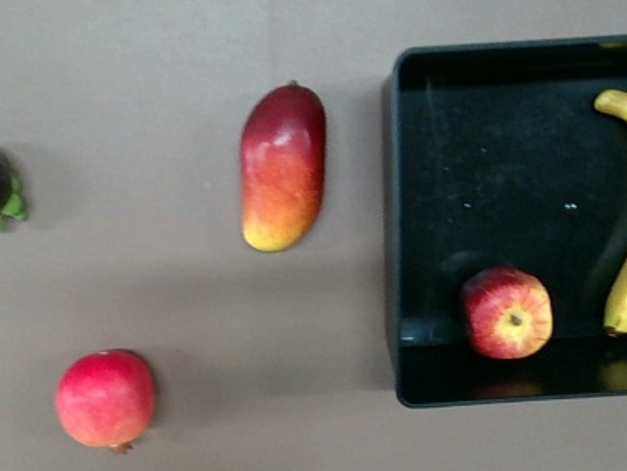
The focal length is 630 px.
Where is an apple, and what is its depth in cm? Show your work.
Location: (507, 308)
Edge pixels: (498, 268), (518, 357)
Size in the image = √((518 − 498)² + (357 − 268)²) = 91 px
Actual size ≈ 7.0 cm
Depth = focal length × actual size ÷ size in the image = 630 × 7.0 ÷ 91 = 48.5 cm
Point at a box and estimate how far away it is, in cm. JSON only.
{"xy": [507, 173], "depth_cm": 49.8}
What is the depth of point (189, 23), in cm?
46.5
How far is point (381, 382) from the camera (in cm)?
55.5
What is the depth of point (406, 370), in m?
0.496
